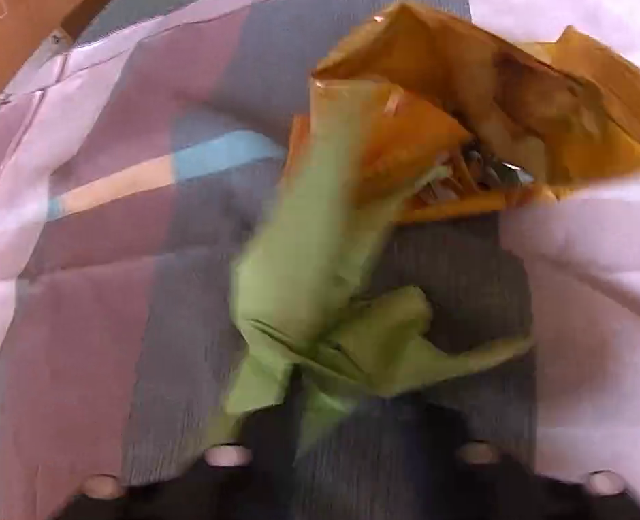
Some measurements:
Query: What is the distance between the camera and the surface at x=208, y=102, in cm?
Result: Around 22.1 cm.
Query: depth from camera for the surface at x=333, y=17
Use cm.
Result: Roughly 23.0 cm.
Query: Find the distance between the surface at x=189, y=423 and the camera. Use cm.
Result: Close to 13.3 cm.
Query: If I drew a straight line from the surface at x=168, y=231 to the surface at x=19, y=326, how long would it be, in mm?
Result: Around 116 mm.
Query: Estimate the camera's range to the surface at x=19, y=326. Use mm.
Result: It's about 192 mm away.
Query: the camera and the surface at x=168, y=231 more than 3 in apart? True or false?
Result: true
